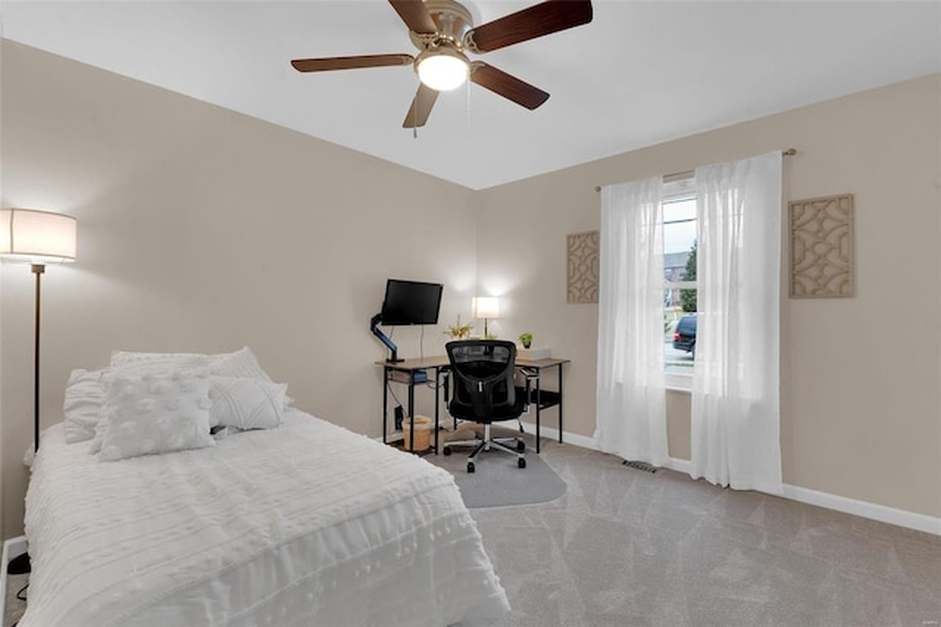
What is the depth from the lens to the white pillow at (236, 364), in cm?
266.8
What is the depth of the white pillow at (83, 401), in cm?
216.7
